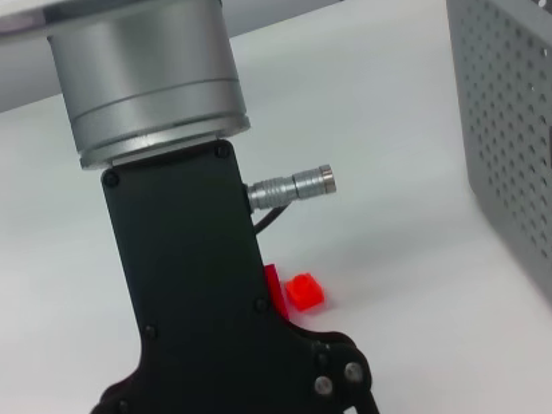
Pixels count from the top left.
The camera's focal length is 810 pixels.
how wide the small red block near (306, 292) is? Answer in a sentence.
It's about 0.7 inches across.
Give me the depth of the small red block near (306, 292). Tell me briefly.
About 16.8 inches.
